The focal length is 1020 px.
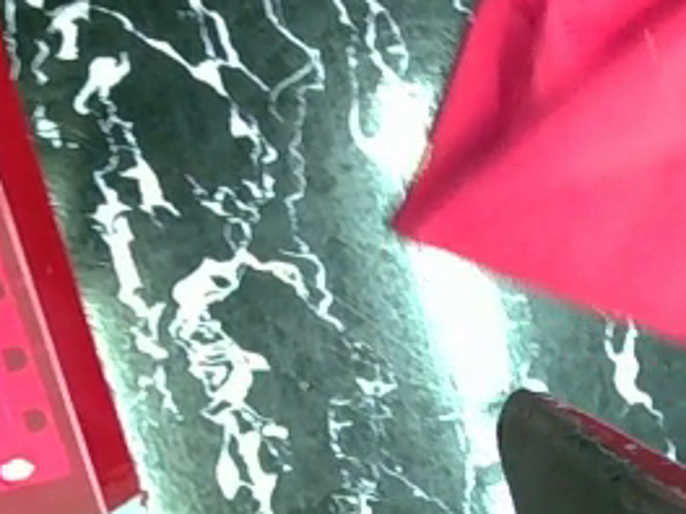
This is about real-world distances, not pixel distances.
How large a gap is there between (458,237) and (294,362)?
0.071 m

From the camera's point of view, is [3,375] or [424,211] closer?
[3,375]

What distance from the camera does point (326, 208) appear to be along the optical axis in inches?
13.72

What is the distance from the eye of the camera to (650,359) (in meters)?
0.375

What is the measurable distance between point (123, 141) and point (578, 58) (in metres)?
0.152

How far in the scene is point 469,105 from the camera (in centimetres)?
35.0

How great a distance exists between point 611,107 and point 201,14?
13.7cm

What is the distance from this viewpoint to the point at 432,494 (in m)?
0.367

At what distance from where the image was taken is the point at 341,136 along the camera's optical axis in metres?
0.346

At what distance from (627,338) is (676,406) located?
0.032m

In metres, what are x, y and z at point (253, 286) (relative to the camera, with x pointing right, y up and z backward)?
(-0.031, -0.010, -0.347)

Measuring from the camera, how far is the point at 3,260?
31.9 cm

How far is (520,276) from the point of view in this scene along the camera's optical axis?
35.9 cm

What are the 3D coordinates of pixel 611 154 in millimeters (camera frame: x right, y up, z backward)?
(87, 34, -346)

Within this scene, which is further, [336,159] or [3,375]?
[336,159]

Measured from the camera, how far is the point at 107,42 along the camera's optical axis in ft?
1.080

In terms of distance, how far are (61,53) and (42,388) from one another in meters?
0.111

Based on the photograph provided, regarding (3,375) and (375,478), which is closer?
(3,375)

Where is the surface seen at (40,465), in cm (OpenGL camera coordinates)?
(-10.2, -7.0, -32.9)

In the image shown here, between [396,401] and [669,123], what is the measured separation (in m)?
0.129

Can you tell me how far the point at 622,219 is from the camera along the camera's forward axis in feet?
1.160
